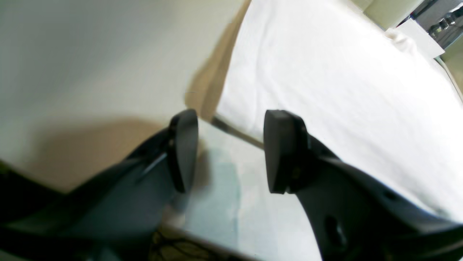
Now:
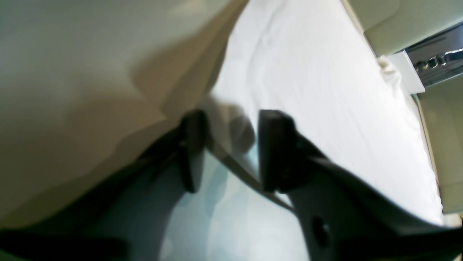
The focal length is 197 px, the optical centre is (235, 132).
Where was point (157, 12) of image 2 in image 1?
[177, 46]
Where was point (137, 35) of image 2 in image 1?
[168, 65]
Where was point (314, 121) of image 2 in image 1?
[328, 99]
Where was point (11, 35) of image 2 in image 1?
[94, 83]
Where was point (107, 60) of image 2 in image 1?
[153, 86]
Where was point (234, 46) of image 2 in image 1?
[240, 55]
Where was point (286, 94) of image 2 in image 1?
[294, 82]
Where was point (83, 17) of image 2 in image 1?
[132, 62]
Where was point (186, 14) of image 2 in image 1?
[197, 42]
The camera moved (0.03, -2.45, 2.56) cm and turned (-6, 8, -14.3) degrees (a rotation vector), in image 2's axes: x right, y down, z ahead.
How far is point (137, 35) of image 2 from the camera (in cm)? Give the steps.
Same point in image 1: (168, 65)
Lens distortion: small
Corrected for the turn = (168, 65) rotated by (6, -8, 14.3) degrees = (156, 17)
Shift in x = 156 - 137 = 19 px
Pixels from centre = 156 - 235 = -79 px
Depth = (focal length * move right - pixels from centre * move ahead) / shift = (197 * 0.03 - (-79) * 2.56) / 19 = (5.91 - (-202.24)) / 19 = 208.15 / 19 = 11.0 cm
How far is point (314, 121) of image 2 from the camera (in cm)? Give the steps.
Same point in image 1: (328, 99)
Lens distortion: small
Corrected for the turn = (328, 99) rotated by (6, -8, 14.3) degrees = (305, 100)
Shift in y = 100 - 121 = -21 px
Pixels from centre = 100 - 132 = -32 px
Depth = (focal length * move down - pixels from centre * move ahead) / shift = (197 * (-2.45) - (-32) * 2.56) / (-21) = (-482.65 - (-81.92)) / (-21) = -400.73 / (-21) = 19.1 cm
